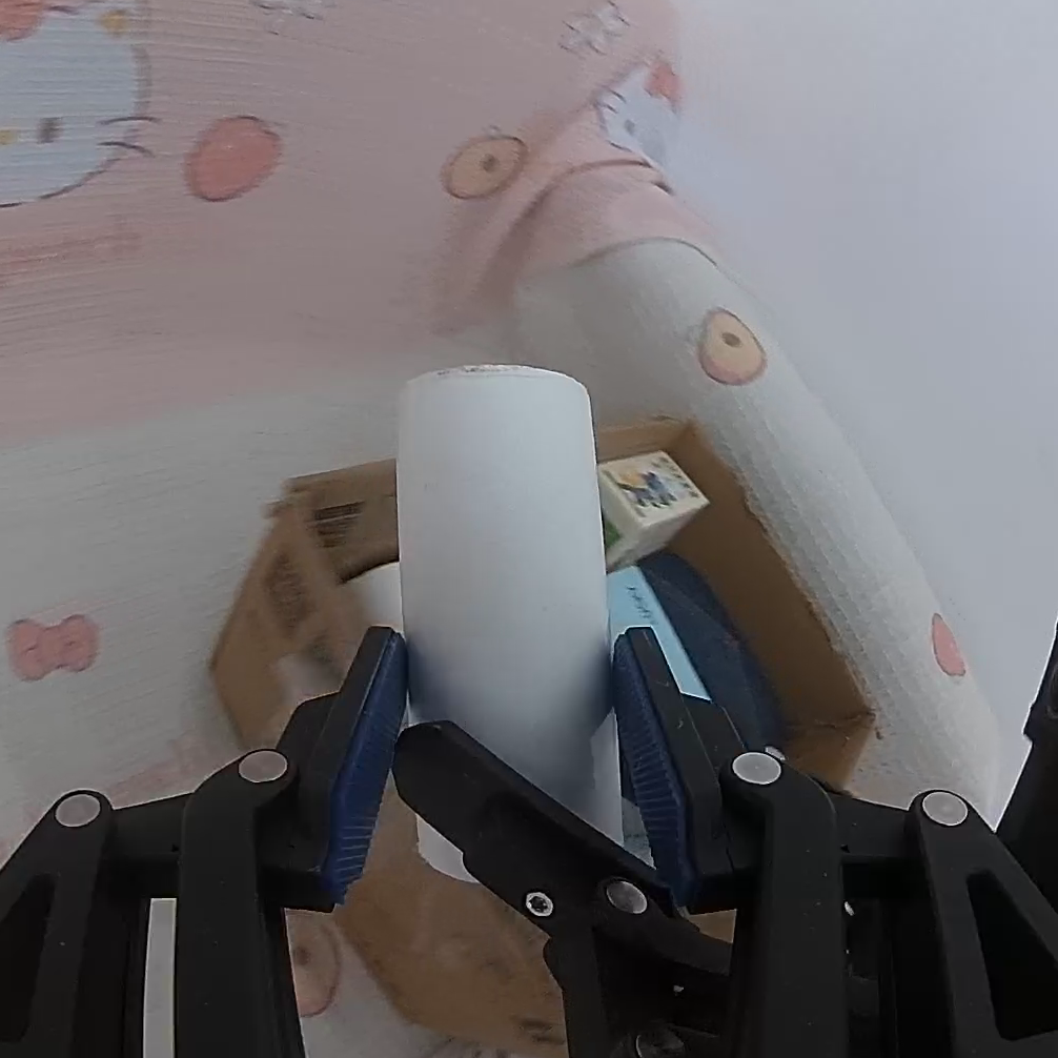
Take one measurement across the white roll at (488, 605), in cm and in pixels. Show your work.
True size ≈ 4.0 cm
Endpoints: (400, 609), (608, 600)
Apparent size = √((608 − 400)² + (609 − 600)²) = 208 px
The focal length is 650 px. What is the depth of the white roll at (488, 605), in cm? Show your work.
Distance from the camera = focal length × true size / apparent size = 650 × 4.0 / 208 = 12.5 cm
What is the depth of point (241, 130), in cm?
37.6
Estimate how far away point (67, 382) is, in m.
0.369
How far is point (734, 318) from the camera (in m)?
0.466
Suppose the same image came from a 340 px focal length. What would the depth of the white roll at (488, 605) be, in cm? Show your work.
Distance from the camera = focal length × true size / apparent size = 340 × 4.0 / 208 = 6.5 cm
